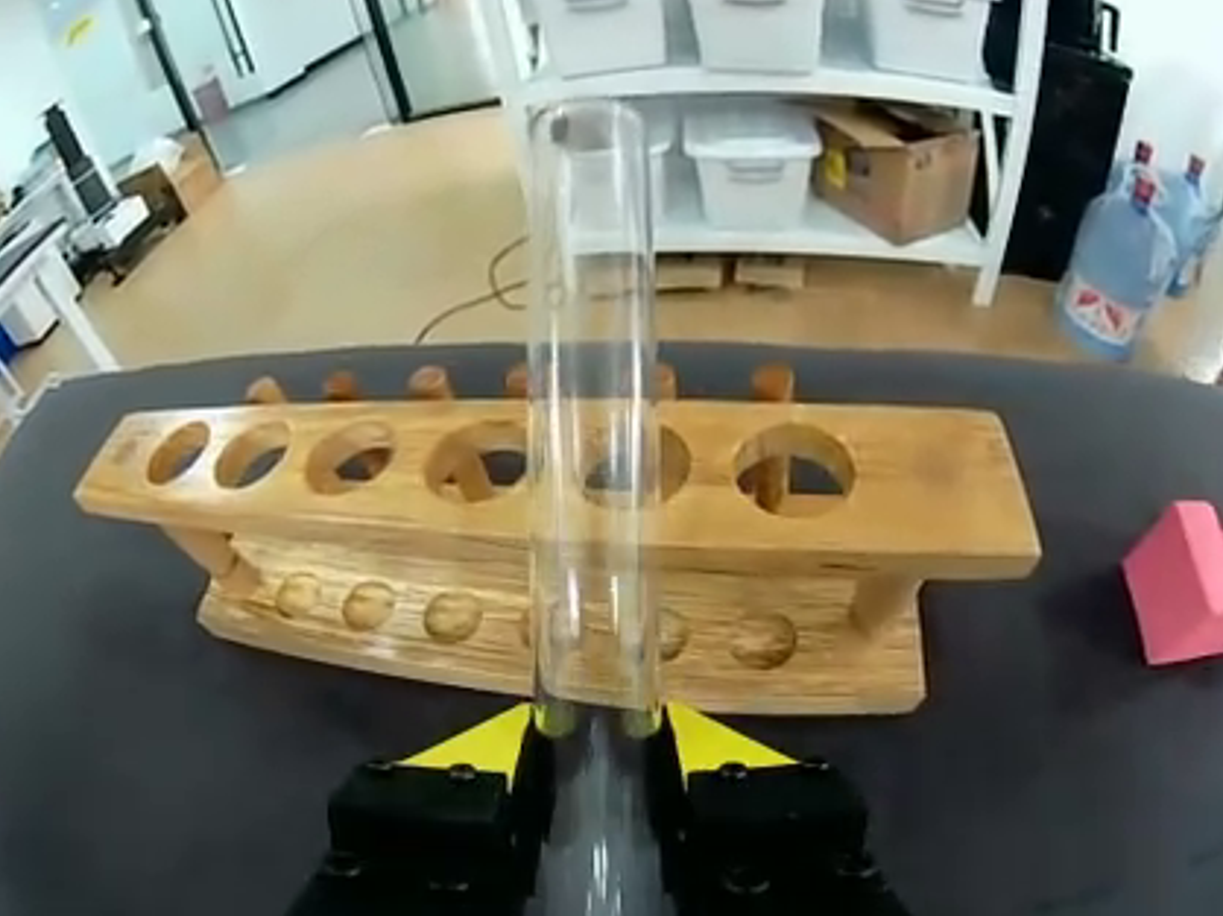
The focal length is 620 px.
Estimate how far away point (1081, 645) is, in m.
0.154
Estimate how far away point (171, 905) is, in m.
0.130
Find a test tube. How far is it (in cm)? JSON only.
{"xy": [592, 455], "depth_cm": 9.5}
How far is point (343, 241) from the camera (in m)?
2.047
